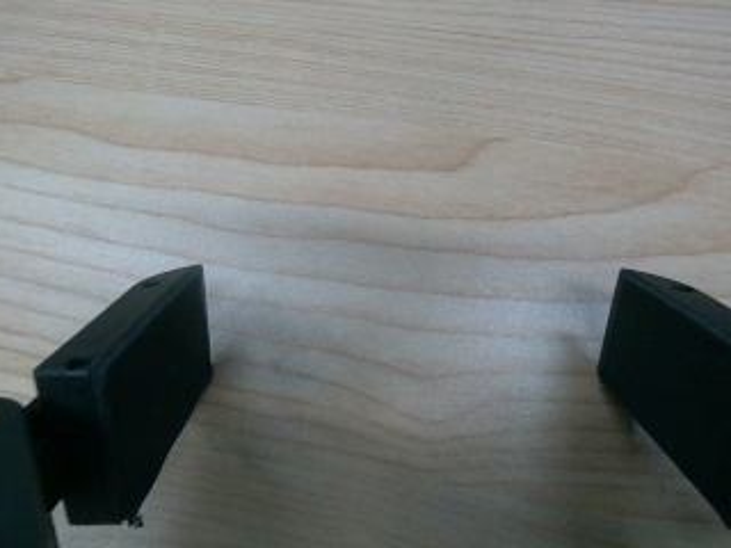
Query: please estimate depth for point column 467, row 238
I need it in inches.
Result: 5.5 in.
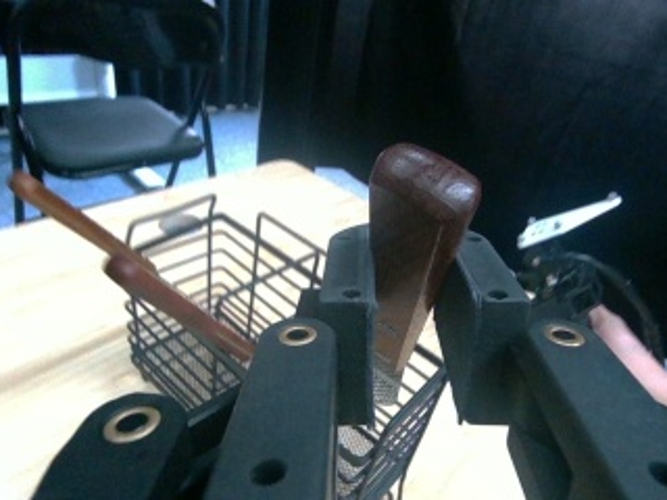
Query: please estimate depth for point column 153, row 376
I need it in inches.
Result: 14.2 in.
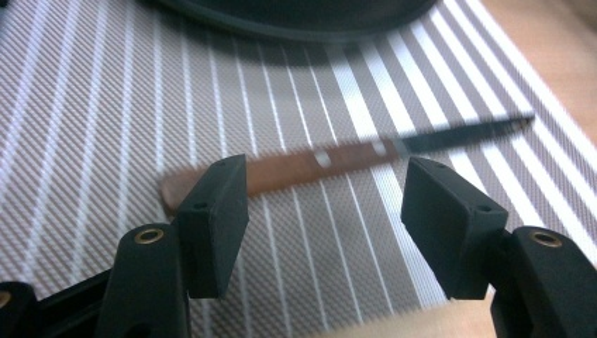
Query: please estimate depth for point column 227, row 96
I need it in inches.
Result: 5.7 in.
